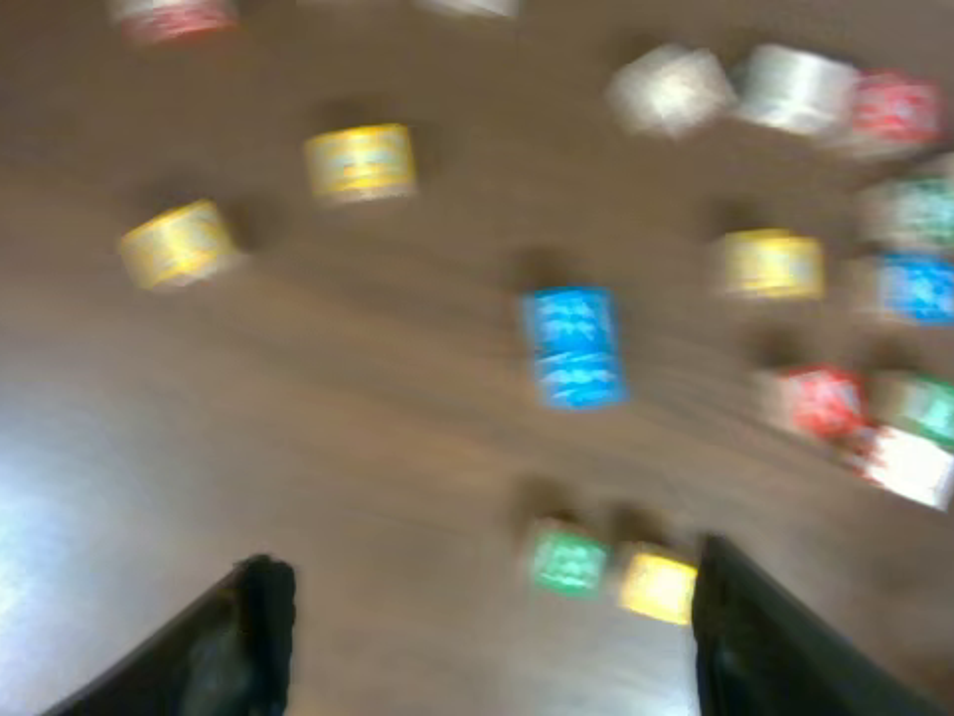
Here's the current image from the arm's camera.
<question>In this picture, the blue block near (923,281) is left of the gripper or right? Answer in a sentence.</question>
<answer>Compared with the jaws, the blue block near (923,281) is off to the right.</answer>
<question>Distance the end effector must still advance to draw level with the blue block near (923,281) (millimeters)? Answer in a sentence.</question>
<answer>The along-axis distance from the fingertips to the blue block near (923,281) works out to 259 mm.</answer>
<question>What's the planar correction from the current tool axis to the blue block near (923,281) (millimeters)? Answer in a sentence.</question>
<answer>The sideways and vertical offset from the gripper's axis to the blue block near (923,281) is 244 mm right and 41 mm down.</answer>
